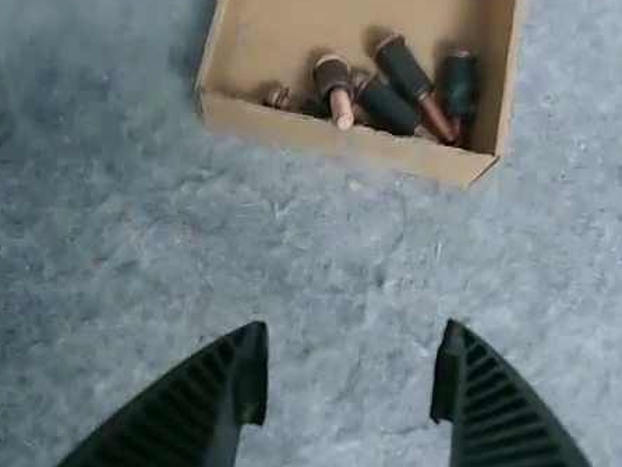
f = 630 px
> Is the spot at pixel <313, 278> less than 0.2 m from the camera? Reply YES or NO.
NO.
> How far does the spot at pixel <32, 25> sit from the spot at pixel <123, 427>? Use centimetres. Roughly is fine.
32 cm.
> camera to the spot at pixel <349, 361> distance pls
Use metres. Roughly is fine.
0.32 m.
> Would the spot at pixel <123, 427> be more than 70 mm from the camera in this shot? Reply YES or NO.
YES.
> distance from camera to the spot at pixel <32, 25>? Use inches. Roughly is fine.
14 in.
